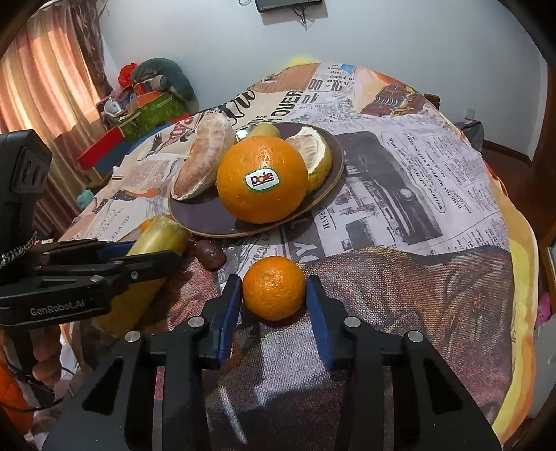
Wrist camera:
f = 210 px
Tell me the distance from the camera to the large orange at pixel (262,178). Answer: about 12.8 cm
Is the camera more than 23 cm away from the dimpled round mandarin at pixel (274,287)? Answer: no
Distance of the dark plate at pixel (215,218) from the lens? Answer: about 19.6 cm
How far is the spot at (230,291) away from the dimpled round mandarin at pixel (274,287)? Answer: about 2.2 cm
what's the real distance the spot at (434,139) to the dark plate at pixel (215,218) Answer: about 29.6 cm
